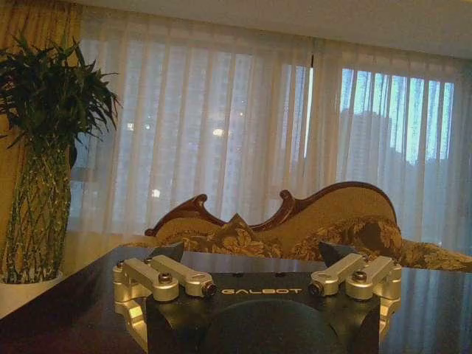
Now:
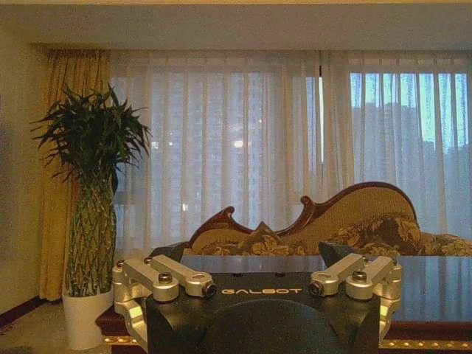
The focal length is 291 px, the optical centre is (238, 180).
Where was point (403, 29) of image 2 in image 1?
[403, 24]
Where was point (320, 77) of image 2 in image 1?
[311, 68]
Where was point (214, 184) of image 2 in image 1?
[188, 170]
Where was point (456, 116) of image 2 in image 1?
[441, 124]
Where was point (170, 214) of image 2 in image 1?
[136, 198]
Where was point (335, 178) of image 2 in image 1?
[317, 175]
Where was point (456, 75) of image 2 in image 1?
[446, 83]
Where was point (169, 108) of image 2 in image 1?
[145, 80]
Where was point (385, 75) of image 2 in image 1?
[377, 74]
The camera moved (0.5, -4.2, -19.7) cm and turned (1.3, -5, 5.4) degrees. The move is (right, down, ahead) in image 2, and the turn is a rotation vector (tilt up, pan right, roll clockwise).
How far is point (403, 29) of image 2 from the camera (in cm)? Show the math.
Match in image 1: (403, 24)
Lens distortion: small
Corrected for the turn = (403, 24) rotated by (-1.3, 5, -5.4) degrees = (420, 8)
Disparity in y = 8 - 29 = -21 px
Pixels from centre = 8 - 180 = -172 px
Depth = (focal length · move down - pixels from centre · move ahead) / disparity = (291 · (-4.2) - (-172) · (-19.7)) / (-21) = (-1222.2 - 3388.4) / (-21) = -4610.6 / (-21) = 219.6 cm
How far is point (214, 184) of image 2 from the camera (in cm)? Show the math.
Match in image 1: (188, 170)
Lens distortion: small
Corrected for the turn = (188, 170) rotated by (-1.3, 5, -5.4) degrees = (213, 180)
Disparity in y = 180 - 184 = -4 px, too small to triangulate
Depth by eye ≈ 269.4 cm
